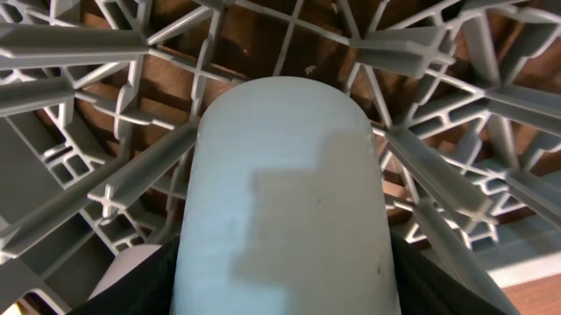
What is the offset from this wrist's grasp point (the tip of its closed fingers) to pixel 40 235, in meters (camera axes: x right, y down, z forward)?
(-0.097, -0.002, 0.021)

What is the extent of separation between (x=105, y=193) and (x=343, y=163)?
76mm

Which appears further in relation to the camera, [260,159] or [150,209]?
[150,209]

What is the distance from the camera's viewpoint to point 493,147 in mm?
165

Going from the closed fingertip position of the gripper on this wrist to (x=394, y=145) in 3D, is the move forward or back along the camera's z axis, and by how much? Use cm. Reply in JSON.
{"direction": "forward", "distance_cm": 5.4}

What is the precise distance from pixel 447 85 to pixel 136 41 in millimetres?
164

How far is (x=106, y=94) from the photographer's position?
0.561ft

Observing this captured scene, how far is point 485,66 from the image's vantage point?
0.141 m

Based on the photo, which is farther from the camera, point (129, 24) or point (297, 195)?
point (129, 24)

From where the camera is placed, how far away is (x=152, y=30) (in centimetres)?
15.3

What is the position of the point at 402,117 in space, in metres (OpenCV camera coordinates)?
(0.068, -0.021, 0.154)

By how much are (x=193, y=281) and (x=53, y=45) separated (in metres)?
0.089

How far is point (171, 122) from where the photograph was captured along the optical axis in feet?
0.540

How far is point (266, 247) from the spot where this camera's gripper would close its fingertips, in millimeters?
35

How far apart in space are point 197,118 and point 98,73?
0.058 m

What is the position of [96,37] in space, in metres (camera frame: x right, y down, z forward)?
(-0.074, -0.049, 0.116)

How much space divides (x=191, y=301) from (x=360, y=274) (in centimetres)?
3.9

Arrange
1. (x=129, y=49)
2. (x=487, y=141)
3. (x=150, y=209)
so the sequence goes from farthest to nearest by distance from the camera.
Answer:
(x=150, y=209), (x=487, y=141), (x=129, y=49)

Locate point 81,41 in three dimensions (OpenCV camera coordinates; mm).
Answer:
(-74, -43, 106)

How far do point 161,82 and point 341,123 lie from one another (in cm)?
12.9

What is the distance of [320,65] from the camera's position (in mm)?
160

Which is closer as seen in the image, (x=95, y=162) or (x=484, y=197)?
(x=484, y=197)

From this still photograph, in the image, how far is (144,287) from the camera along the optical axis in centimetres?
6.4

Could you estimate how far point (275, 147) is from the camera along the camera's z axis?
74mm

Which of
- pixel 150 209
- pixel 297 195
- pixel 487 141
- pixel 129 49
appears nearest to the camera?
pixel 297 195

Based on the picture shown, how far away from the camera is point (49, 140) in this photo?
0.610 ft

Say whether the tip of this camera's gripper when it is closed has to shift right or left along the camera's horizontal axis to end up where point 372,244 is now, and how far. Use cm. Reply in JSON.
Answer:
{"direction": "right", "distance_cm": 2.4}
